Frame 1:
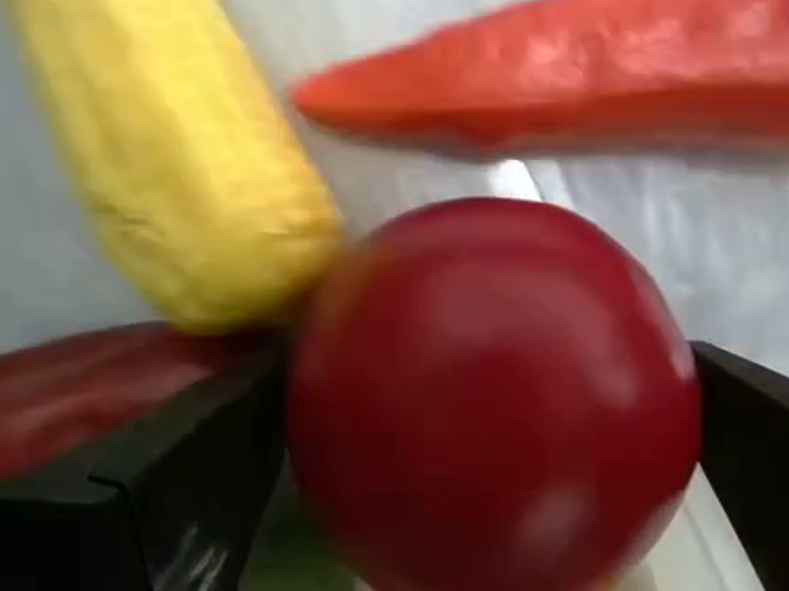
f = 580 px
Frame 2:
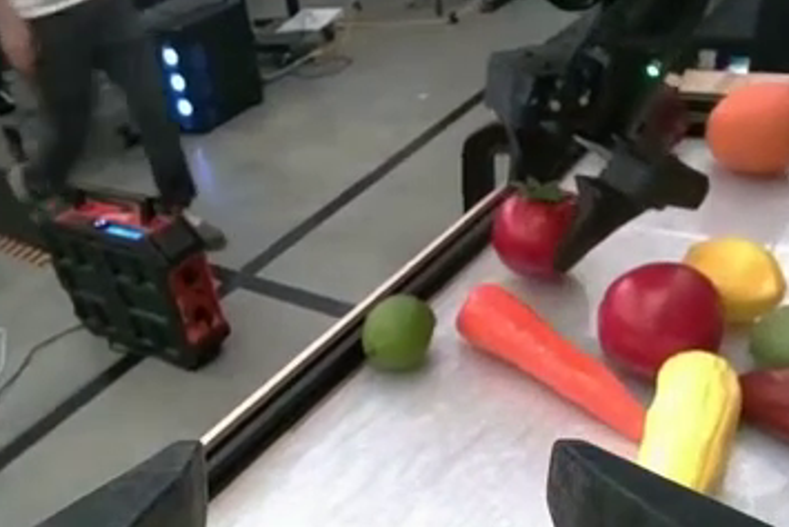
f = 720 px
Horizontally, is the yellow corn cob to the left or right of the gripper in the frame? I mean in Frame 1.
left
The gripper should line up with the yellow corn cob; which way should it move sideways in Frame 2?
right
